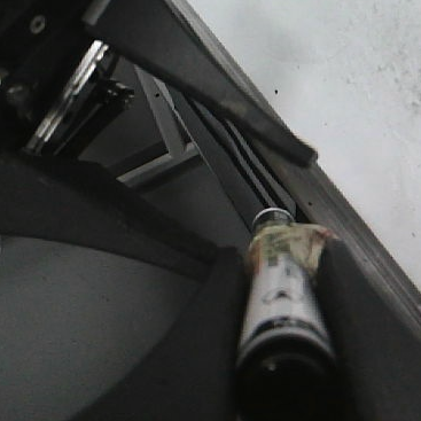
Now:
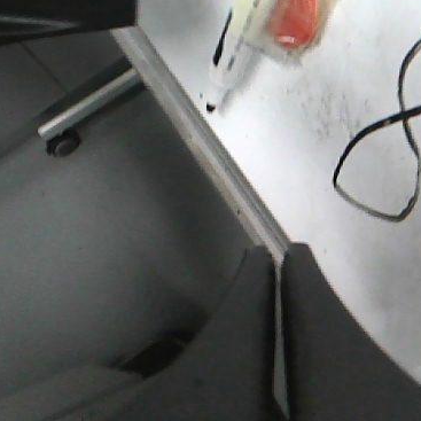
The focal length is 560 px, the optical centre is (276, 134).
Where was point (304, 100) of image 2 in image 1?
[398, 75]
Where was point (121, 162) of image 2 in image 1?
hidden
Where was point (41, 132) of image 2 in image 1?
hidden
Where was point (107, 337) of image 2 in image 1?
out of view
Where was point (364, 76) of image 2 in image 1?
out of view
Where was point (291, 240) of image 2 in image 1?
[372, 230]
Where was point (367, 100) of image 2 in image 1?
out of view
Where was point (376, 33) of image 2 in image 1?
out of view
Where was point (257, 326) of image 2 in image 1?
on the gripper
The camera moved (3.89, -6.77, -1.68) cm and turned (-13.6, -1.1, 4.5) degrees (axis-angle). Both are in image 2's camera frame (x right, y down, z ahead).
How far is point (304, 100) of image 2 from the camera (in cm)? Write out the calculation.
Same point in image 1: (398, 75)
Lens distortion: small
Corrected for the turn = (398, 75) rotated by (13.6, 1.1, -4.5) degrees = (406, -77)
Shift in y = -77 - 100 = -177 px
Pixels from centre = -77 - 134 = -211 px
Depth = (focal length * move down - pixels from centre * move ahead) / shift = (560 * (-6.77) - (-211) * (-1.68)) / (-177) = (-3791.2 - 354.48) / (-177) = -4145.68 / (-177) = 23.4 cm
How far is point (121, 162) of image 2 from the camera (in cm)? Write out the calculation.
Same point in image 1: hidden, so can't triangulate
Estimated depth ~ 110.4 cm
